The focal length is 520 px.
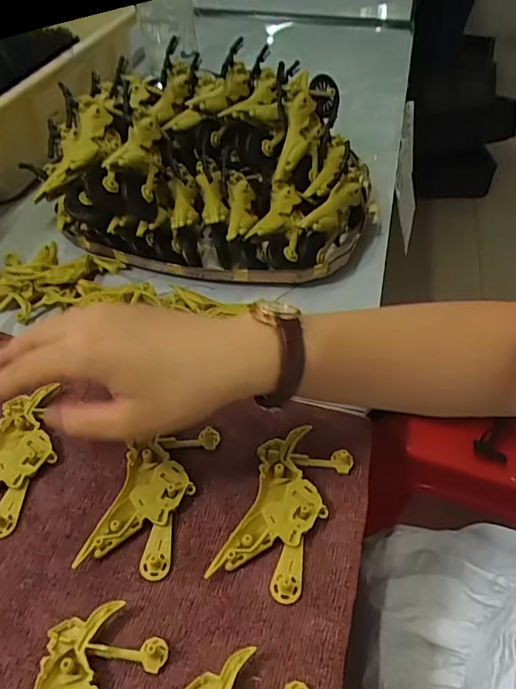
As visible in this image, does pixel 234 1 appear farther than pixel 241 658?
Yes

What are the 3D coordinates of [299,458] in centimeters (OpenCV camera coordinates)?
(2.6, 7.0, 32.4)

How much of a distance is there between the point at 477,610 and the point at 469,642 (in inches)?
0.97

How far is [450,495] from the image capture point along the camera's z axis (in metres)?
0.695

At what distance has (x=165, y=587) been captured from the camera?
0.920ft

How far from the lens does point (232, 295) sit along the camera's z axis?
464 mm

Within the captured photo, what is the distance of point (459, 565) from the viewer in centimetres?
39.3

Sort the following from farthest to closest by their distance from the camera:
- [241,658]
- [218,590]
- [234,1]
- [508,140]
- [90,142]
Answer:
[508,140] > [234,1] > [90,142] > [218,590] > [241,658]

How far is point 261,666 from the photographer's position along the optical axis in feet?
0.830

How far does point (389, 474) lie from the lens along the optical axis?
69.5cm

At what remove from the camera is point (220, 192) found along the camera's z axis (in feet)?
1.478

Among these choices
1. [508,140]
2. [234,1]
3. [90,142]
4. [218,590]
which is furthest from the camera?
[508,140]

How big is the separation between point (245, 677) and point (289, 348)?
159mm

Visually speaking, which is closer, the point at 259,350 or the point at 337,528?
the point at 259,350

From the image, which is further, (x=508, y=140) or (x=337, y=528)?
(x=508, y=140)

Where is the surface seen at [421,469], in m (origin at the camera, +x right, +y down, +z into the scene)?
(0.212, 0.162, 0.680)

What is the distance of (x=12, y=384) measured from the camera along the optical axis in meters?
0.261

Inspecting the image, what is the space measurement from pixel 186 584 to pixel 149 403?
10.6 cm

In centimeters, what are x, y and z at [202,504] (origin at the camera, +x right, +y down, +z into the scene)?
(-3.3, 9.5, 31.1)

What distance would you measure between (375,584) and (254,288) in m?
0.257

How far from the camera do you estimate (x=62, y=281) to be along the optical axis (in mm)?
423

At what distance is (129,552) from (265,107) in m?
0.383

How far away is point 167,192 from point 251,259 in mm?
98
